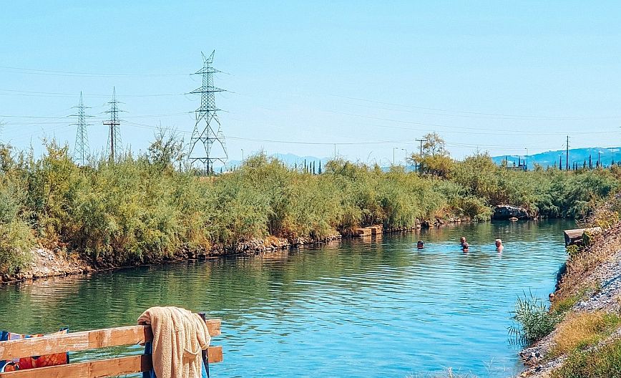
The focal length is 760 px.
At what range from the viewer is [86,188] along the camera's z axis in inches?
1474

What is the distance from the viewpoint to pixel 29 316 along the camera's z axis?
949 inches

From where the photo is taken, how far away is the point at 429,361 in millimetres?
18391

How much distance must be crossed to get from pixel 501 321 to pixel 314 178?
3862cm

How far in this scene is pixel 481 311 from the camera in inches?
987

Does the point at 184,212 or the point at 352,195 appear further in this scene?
the point at 352,195

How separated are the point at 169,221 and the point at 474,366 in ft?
80.3

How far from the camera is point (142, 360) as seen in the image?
9156 millimetres

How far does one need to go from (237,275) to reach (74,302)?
31.7 feet

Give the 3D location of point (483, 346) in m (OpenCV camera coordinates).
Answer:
(4.52, 4.09, 19.84)

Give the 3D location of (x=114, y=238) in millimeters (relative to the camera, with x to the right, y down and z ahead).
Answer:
(-9688, 2462, 37719)

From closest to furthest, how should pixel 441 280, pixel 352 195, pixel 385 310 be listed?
pixel 385 310
pixel 441 280
pixel 352 195

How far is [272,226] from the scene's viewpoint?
51.4 m

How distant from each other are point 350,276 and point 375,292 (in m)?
4.80

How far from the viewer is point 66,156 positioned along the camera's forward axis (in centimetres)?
3794

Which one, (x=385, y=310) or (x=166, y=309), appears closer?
(x=166, y=309)

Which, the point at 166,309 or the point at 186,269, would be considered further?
the point at 186,269

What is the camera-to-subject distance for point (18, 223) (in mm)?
33062

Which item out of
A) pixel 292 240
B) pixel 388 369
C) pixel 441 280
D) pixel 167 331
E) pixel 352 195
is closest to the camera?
pixel 167 331

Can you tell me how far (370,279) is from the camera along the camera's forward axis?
110 ft

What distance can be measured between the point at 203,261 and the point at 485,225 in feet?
120

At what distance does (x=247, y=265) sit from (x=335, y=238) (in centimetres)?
1800

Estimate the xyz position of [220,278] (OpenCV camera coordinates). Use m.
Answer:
(-4.06, 4.03, 34.47)
